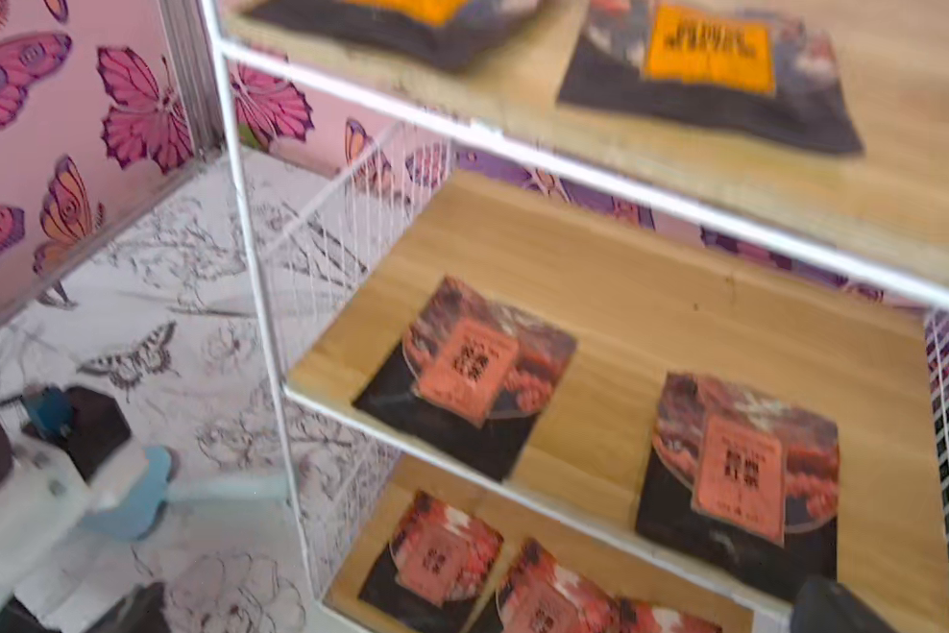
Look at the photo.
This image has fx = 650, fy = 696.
Input: Ignore everything else; how wide is the orange-label tea bag at (739, 493)?
A) 1.5 inches B) 2.6 inches C) 4.7 inches
Output: A) 1.5 inches
Input: How far does the camera sit from the orange-label tea bag at (739, 493)?
A) 10.9 inches B) 7.5 inches
Output: A) 10.9 inches
